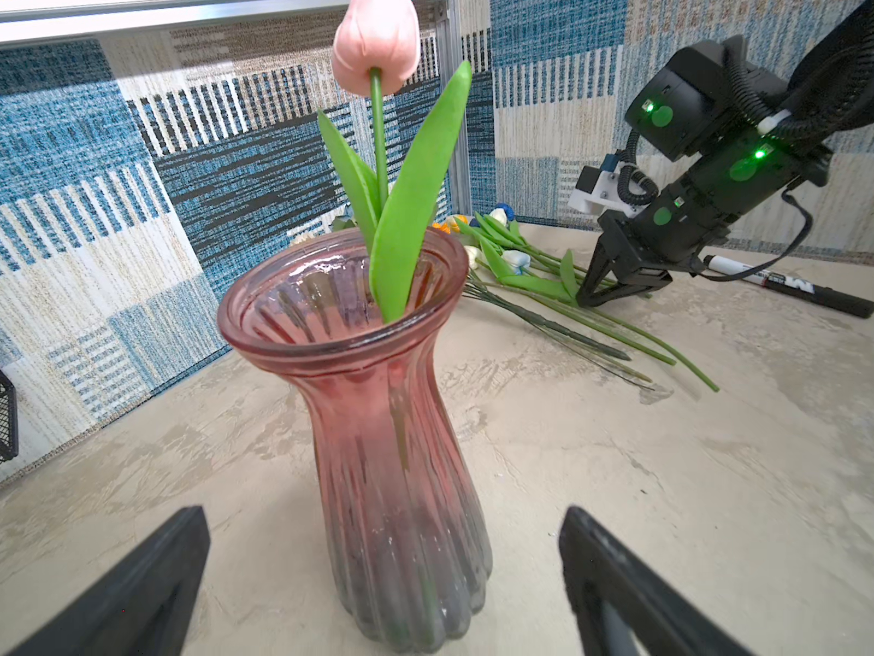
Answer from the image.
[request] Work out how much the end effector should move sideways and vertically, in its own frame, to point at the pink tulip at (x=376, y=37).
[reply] 0.3 cm left, 11.5 cm up
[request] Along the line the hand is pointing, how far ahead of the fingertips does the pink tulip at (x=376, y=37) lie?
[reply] 11.1 cm
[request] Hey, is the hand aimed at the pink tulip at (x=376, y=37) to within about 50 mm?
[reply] no
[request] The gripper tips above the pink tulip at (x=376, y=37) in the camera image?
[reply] no
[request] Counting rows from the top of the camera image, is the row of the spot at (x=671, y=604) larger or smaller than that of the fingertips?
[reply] larger
